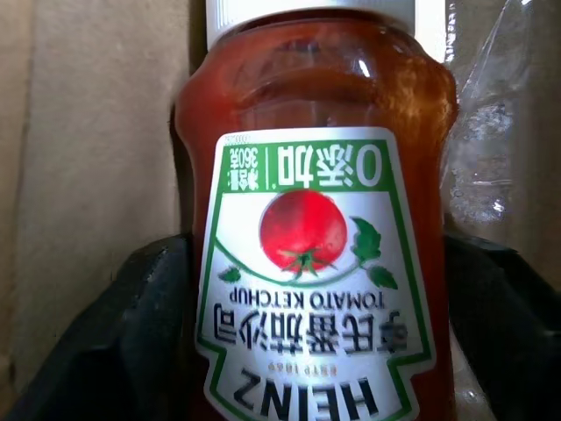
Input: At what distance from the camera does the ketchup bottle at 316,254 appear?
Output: Roughly 0.069 metres
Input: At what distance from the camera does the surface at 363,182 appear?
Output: Roughly 0.069 metres
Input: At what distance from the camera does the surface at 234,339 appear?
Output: Roughly 0.073 metres
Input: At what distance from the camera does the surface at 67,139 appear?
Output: Roughly 0.071 metres
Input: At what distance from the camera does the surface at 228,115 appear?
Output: Roughly 0.074 metres
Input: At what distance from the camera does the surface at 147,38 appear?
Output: Roughly 0.086 metres
